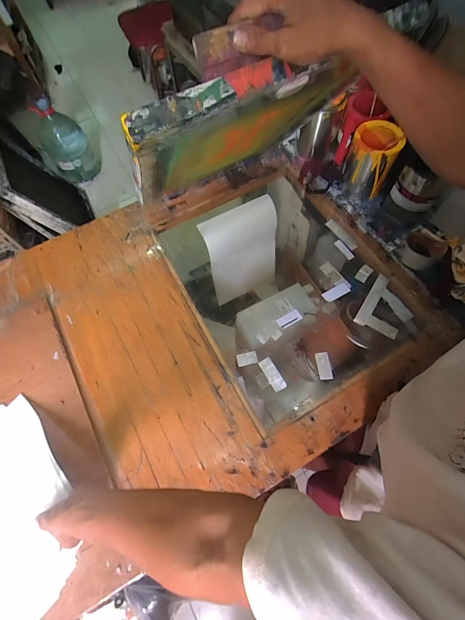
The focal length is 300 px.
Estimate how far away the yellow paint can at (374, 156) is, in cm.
76.4
